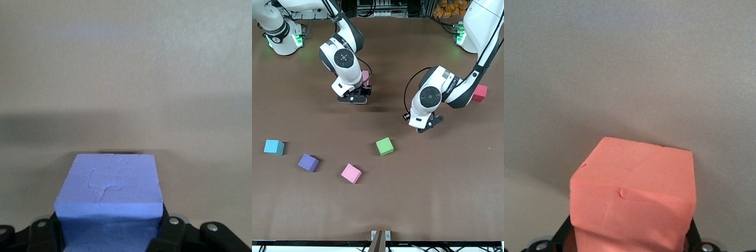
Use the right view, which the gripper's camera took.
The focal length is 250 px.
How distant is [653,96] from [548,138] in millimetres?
81

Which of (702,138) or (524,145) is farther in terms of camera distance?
(524,145)

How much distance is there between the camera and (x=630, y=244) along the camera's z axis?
0.121 meters

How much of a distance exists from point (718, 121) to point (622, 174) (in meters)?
0.074

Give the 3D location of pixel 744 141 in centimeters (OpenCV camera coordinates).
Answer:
(7.5, 1.0, 15.7)

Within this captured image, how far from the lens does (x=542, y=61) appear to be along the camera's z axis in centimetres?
16.5

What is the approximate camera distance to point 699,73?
0.150 meters

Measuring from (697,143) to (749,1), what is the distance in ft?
0.287

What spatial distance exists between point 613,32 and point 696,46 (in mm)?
51

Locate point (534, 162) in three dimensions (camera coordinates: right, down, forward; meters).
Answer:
(-0.072, 0.027, 0.190)

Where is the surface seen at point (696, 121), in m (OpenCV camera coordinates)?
(0.043, -0.003, 0.159)

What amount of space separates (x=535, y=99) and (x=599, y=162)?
0.074m

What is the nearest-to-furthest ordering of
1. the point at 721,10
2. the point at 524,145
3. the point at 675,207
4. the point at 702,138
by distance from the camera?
the point at 675,207
the point at 721,10
the point at 702,138
the point at 524,145

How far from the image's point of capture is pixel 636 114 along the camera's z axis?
0.541ft

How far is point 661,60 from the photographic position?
0.497 ft

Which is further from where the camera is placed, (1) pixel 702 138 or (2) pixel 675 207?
(1) pixel 702 138

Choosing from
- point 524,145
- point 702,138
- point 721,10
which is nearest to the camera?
point 721,10

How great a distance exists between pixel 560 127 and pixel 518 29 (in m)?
0.066

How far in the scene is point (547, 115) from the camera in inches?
6.94

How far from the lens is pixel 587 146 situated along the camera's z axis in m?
0.178

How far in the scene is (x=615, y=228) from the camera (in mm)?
119

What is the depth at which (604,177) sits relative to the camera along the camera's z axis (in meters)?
0.119

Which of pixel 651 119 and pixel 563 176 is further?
pixel 563 176
